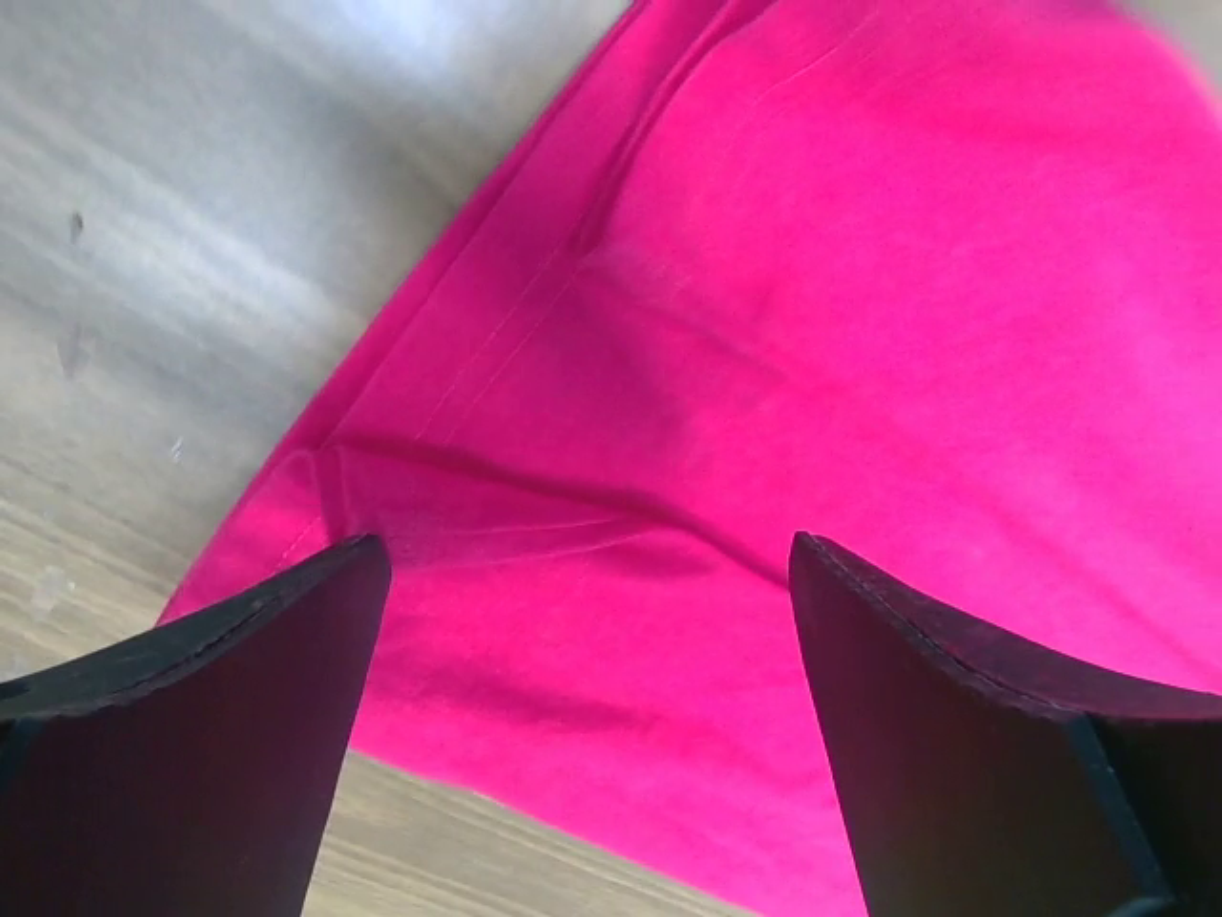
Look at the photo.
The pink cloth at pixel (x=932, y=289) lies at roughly 0.172 metres from the camera.
